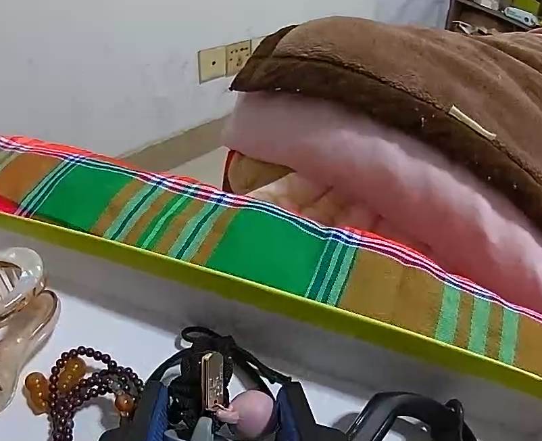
closest between the spot at pixel <178, 398> and the spot at pixel <314, 258>: spot at pixel <178, 398>
measured depth of the spot at pixel <34, 154> (millimeters): 243
est. distance the spot at pixel <314, 258> to the spot at pixel <80, 179> (millimeters): 138
true distance the spot at pixel <34, 154> to the spot at pixel <369, 272> (millimeters): 220
